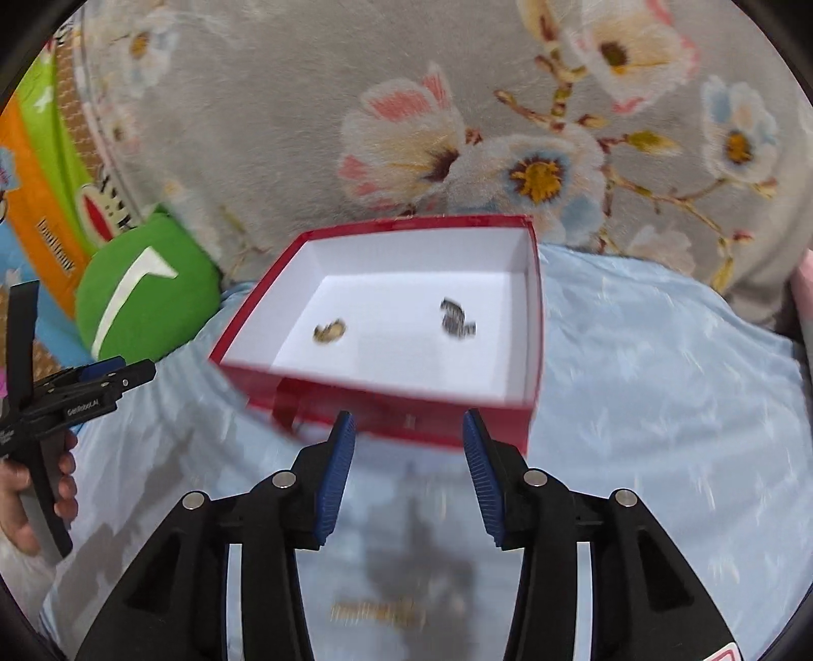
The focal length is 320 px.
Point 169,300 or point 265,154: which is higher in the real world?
point 265,154

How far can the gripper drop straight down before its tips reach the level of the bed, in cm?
14.4 cm

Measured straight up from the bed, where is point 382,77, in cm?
30.9 cm

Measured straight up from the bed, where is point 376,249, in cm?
8.0 cm

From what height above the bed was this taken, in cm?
25.5 cm

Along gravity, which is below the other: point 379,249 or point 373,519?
point 373,519

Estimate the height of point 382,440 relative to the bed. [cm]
0.0 cm

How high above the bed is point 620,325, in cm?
2.9 cm

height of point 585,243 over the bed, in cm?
7.0 cm

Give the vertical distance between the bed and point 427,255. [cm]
6.7 cm

